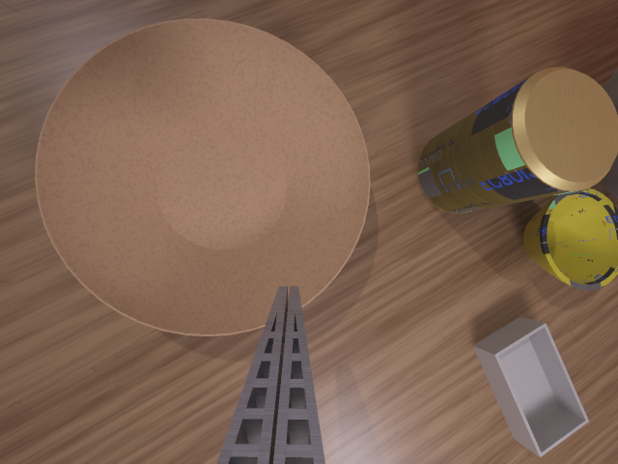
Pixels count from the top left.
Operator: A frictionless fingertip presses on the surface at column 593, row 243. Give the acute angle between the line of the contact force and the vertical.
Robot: 61 degrees
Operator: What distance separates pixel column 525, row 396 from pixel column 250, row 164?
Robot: 31.6 centimeters
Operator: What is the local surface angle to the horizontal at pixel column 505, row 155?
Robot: 90 degrees
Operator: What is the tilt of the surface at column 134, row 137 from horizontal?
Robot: 36 degrees
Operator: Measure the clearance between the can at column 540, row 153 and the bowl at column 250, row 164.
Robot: 6.4 centimeters
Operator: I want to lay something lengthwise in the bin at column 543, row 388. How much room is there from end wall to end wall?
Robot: 8.7 centimeters
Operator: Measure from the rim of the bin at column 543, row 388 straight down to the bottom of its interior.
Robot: 2.3 centimeters
